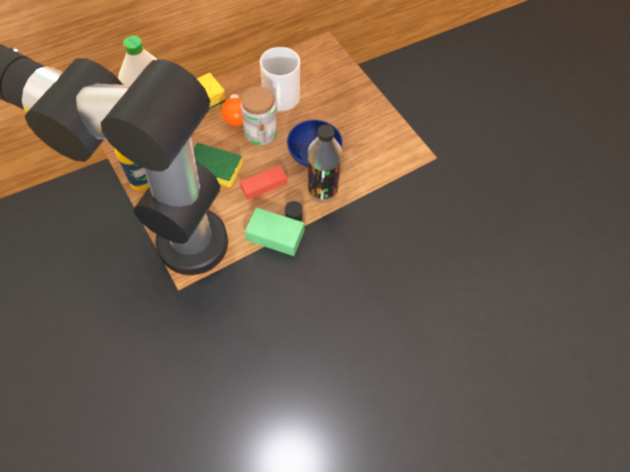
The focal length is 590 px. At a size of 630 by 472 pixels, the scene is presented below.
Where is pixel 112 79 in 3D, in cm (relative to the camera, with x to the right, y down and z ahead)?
(-30.0, -23.1, 87.3)

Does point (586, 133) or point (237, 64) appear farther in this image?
point (237, 64)

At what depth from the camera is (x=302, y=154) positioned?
1.280 metres

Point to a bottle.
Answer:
(324,166)

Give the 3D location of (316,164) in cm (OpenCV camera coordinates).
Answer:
(0.4, -13.6, 111.2)

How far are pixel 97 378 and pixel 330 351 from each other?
416 millimetres

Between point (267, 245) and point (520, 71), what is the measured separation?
0.761 m

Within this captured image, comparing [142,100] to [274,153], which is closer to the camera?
[142,100]

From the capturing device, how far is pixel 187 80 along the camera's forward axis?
2.621ft

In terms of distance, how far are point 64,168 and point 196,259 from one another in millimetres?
842

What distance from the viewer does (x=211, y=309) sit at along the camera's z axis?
1.110 meters

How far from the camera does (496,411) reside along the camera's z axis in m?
1.030

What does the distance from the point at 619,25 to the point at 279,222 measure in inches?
40.89

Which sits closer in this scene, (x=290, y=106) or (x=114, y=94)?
(x=114, y=94)

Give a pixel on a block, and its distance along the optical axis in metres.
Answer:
[263,182], 1.224 metres

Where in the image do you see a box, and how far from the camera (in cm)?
(274, 231), 114.9 cm

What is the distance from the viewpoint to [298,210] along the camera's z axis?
117.6 centimetres

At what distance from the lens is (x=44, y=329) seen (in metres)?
1.086

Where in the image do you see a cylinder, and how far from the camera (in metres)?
(294,211), 1.175 metres

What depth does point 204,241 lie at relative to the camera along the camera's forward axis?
3.651 feet

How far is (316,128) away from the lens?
4.230ft
